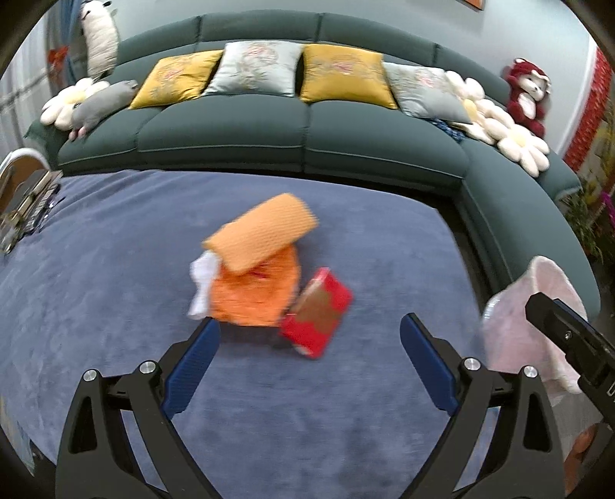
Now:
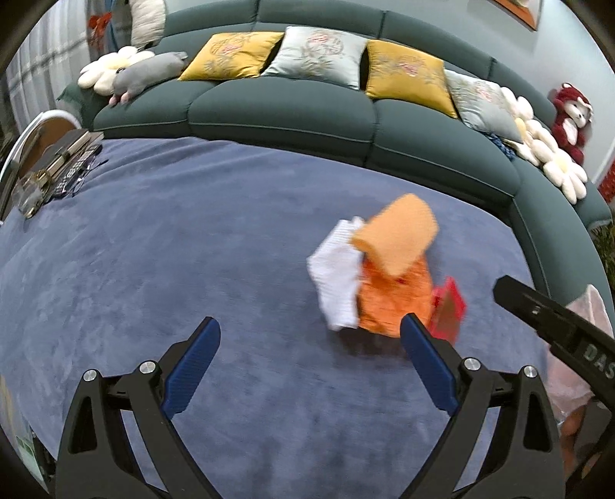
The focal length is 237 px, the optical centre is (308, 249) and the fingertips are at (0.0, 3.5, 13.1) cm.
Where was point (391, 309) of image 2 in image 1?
[242, 301]
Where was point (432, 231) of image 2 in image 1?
[305, 225]
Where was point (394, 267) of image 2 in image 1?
[238, 264]
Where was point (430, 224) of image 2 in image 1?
[301, 219]
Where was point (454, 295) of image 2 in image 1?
[328, 285]
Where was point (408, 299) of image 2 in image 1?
[269, 292]
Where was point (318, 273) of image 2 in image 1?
[199, 275]
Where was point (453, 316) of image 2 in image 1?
[326, 306]
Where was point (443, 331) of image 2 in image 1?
[305, 322]
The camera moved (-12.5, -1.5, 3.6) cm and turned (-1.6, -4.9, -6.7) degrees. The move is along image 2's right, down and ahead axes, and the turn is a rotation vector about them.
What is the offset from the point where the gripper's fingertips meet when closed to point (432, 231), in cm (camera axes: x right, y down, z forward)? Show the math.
In image 1: (305, 225)
Lens distortion: too large to triangulate
Depth by eye ≈ 25.7 cm
Right of the camera ≈ 15.0 cm
Down from the camera ≈ -2.2 cm
From the fingertips = (right, down, depth) − fingertips = (15.0, -2.2, 25.7) − (0.0, 3.5, 13.1) = (15.0, -5.7, 12.6) cm
If I closed now, would that point be between the fingertips? no
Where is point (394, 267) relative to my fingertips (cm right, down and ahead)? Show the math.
In image 1: (238, 264)
Lens distortion: small
With the camera's turn undone = (238, 264) rotated by (1.6, 4.9, 6.7) degrees = (259, 250)
Shift in x = 259 − 394 = -135 px
Pixels from centre = 259 − 308 = -49 px
Depth = (focal length × move right − pixels from centre × move ahead) ÷ shift = (237 × (-12.5) − (-49) × 3.6) ÷ (-135) = (-2962.5 − (-176.4)) ÷ (-135) = -2786.1 ÷ (-135) = 20.6 cm
Right of the camera ≈ 7.9 cm
Down from the camera ≈ 1.7 cm
From the fingertips = (right, down, depth) − fingertips = (7.9, 1.7, 20.6) − (0.0, 3.5, 13.1) = (7.9, -1.8, 7.5) cm
If I closed now, would that point be between the fingertips? no
